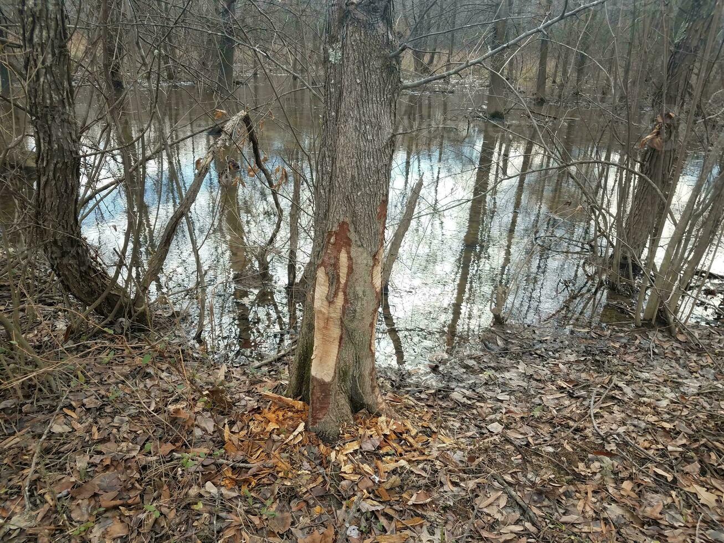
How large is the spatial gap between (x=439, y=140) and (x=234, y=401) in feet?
45.9

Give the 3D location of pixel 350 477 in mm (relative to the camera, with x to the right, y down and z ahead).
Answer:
(-77, 1371, 3021)

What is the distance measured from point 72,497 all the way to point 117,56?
456 cm

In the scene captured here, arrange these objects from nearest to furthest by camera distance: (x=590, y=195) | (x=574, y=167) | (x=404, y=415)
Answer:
(x=404, y=415)
(x=590, y=195)
(x=574, y=167)

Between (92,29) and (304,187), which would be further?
(304,187)

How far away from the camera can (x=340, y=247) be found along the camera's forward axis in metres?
2.99

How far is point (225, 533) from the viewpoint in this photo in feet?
8.45

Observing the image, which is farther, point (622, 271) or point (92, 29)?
point (622, 271)

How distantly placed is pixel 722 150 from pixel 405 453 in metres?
5.85

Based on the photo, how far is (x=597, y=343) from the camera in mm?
5855

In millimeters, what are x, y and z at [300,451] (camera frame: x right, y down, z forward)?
(-428, 1254, 3162)

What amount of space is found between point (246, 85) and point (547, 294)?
5.66 m

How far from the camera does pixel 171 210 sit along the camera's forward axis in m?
9.78

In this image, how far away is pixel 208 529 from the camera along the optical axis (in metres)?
2.58

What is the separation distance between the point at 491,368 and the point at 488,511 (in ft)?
8.47

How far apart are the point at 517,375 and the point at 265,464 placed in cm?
309

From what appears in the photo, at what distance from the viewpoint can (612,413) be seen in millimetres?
3957

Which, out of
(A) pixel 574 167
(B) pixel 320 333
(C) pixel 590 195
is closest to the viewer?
(B) pixel 320 333

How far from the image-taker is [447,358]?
18.9 feet

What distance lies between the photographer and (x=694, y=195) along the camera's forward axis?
5.10 metres

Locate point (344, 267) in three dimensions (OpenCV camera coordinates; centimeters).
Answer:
(-11, -2, 301)

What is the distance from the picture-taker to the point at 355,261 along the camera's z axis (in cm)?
301

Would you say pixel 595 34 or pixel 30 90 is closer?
pixel 30 90
